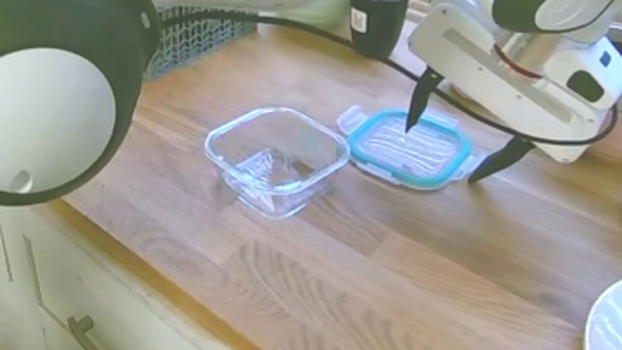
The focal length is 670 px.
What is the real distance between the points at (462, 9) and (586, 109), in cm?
14.0
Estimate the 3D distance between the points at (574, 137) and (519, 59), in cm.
9.6
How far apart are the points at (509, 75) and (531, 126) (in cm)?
5.5
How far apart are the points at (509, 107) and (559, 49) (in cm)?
9.5
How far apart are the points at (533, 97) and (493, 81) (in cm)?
3.8
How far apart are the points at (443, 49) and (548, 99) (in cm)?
10.7
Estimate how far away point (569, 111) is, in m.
0.612
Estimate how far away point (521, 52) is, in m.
0.589
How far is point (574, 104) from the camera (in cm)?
59.4
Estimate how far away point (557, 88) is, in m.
0.597
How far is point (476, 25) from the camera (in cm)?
63.4
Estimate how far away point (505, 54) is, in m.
0.617
